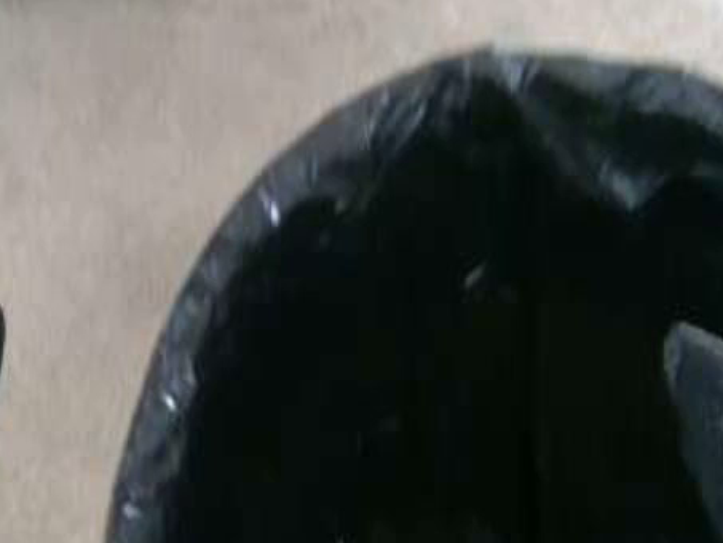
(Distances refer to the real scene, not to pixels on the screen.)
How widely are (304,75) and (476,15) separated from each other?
0.143m

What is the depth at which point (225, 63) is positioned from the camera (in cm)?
51.8

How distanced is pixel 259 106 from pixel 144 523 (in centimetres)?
39.4

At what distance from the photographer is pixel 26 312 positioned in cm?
40.6

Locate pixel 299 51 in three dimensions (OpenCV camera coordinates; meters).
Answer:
(-0.043, -0.111, 0.540)

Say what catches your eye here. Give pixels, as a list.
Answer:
- trash bin (500, 438)

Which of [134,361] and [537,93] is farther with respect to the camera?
[134,361]

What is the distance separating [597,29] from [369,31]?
0.180 metres

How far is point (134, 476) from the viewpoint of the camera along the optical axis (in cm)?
14.1

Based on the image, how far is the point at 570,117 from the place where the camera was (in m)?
0.212

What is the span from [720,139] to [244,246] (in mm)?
123

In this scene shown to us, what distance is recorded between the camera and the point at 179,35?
51.7 centimetres

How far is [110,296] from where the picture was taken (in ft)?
1.391

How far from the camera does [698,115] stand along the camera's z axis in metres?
0.211

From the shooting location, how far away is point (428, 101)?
196 millimetres

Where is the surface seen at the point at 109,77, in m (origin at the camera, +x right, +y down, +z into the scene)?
(-0.160, -0.093, 0.487)
